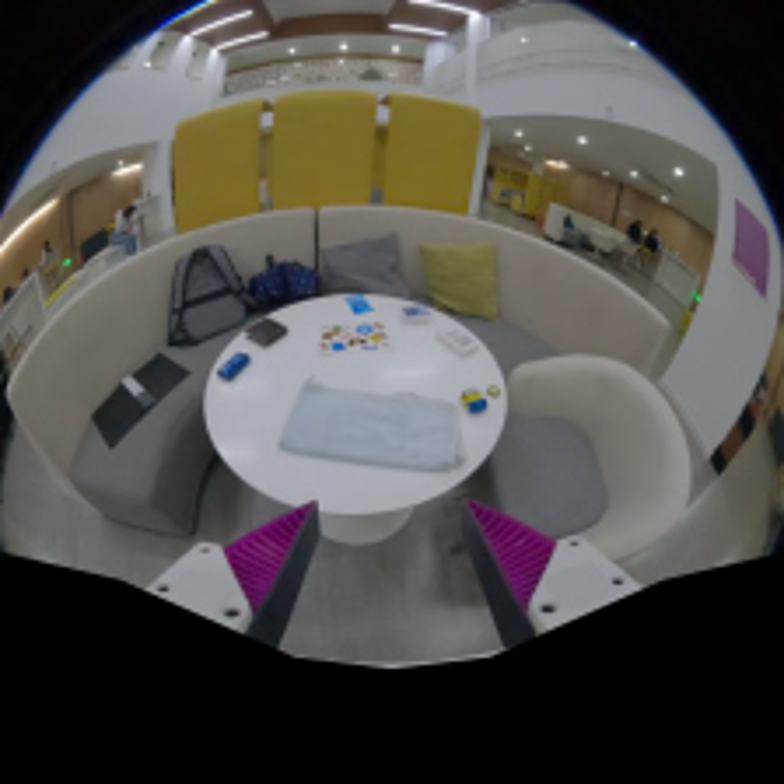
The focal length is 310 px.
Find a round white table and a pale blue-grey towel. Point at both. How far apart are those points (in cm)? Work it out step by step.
Round white table: at (267, 435), depth ≈ 63.1 cm
Pale blue-grey towel: at (372, 428), depth ≈ 65.1 cm
Difference in the image plane ≈ 23.3 cm
Depth difference = 65.1 − 63.1 = 2.0 cm
Straight-line distance = √(difference in the image plane² + depth difference²) = √(23.3² + 2.0²) = 23.4 cm
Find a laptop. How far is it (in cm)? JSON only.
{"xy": [134, 407], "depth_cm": 87.9}
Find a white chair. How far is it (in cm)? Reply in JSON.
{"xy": [603, 428], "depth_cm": 88.3}
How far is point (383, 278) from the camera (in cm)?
149.0
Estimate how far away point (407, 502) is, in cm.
55.0
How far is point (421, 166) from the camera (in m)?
1.40
